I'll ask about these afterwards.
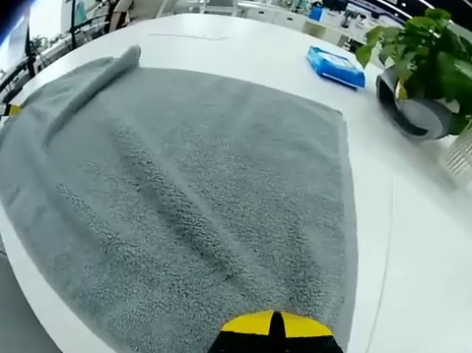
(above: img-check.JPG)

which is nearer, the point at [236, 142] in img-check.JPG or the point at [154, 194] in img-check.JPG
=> The point at [154, 194] in img-check.JPG
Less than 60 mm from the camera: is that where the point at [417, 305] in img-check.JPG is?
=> No
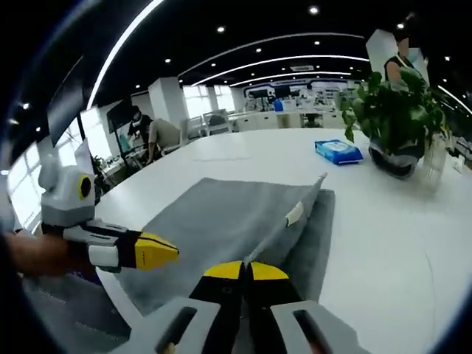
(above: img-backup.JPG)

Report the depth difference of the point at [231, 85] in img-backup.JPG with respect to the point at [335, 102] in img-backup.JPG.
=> 3160 mm
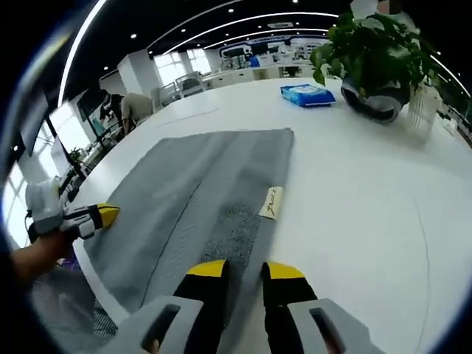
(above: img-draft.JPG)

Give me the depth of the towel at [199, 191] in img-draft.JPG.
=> 201 mm
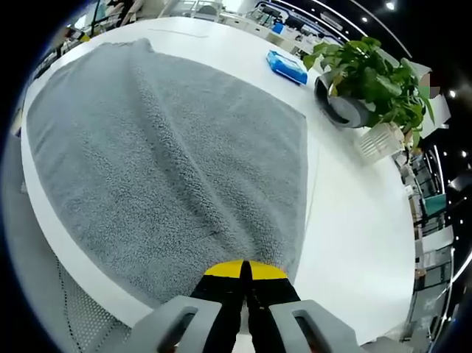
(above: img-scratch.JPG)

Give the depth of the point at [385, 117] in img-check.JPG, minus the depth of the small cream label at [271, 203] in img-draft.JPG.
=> 152 mm
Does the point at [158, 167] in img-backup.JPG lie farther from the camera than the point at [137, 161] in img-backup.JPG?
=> No
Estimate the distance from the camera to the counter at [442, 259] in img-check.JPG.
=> 132 mm
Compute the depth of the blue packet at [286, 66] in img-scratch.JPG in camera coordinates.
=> 316 mm
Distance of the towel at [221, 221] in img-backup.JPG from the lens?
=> 277 mm
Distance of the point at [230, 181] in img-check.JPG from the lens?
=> 162 mm
